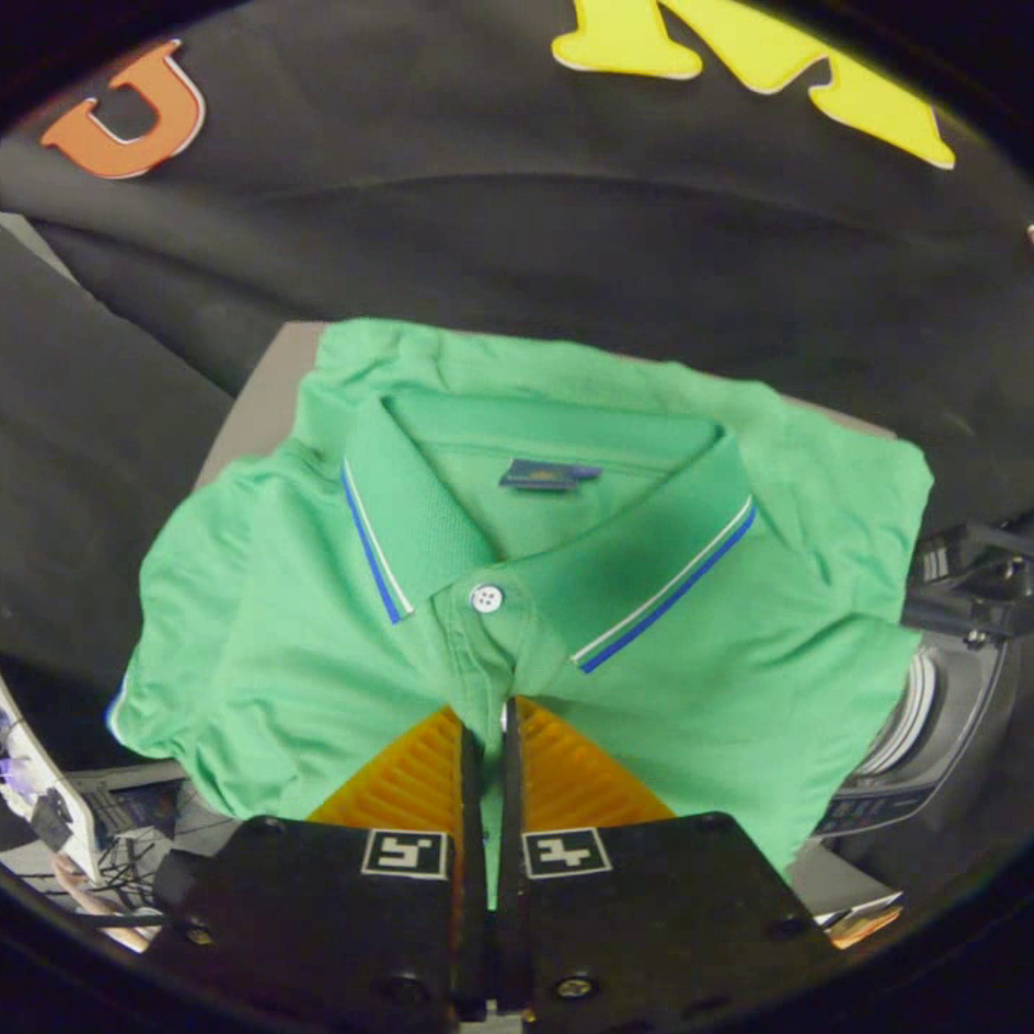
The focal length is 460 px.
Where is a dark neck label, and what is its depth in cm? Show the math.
Position in the image: (550, 474)
Opposite edges: (506, 473), (592, 480)
Span in the image = sqrt((592 - 506)^2 + (480 - 473)^2) = 86 px
Physical span: about 3.4 cm
Depth = focal length * physical span / span in the image = 460 * 3.4 / 86 = 18.2 cm
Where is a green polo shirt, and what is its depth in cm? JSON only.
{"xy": [542, 603], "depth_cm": 16.0}
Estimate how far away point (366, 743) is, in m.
0.149
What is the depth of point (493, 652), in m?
0.157
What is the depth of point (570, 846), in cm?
6.2
